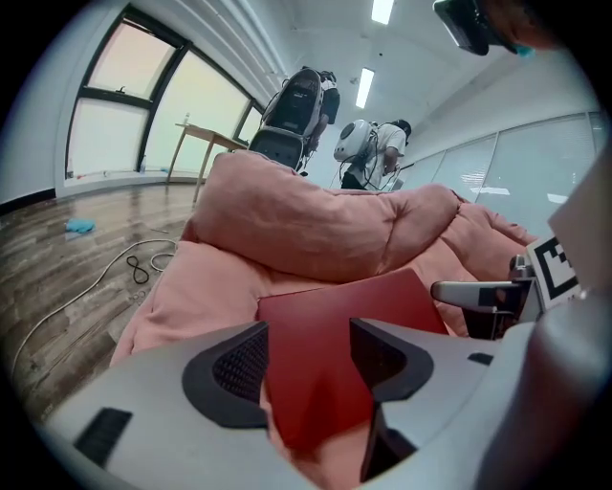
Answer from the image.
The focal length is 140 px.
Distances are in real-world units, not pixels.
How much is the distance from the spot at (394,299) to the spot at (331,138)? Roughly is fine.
175 inches.

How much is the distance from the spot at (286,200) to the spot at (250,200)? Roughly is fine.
2 inches.

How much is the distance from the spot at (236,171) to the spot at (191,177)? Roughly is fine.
93 inches.

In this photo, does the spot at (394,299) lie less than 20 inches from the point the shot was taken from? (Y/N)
Y.

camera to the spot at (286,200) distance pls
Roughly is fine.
8 inches.

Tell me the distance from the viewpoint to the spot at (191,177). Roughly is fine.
65 inches.

